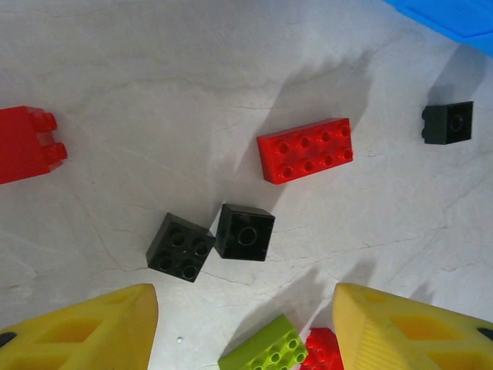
Sliding the red lego at 324,354 straight sideways in the image until it meets the red block at 29,152, which direction would it travel: right or left?
Answer:
Left
Reading the picture like a line of English text, which of the green brick at 276,348 or the red block at 29,152 would you reach last?
Answer:
The green brick
Is the strip of image to the left of the red lego at 324,354 wider than the strip to its right?
Answer:
Yes
Raising the minimum range of a depth filter until one of the green brick at 276,348 or the red block at 29,152 is dropped, which goes first?
Answer:
The red block
Zoomed in at the bottom of this image and scrolling up, which of the red lego at 324,354 or the red block at 29,152 comes into view first?
Answer:
The red lego
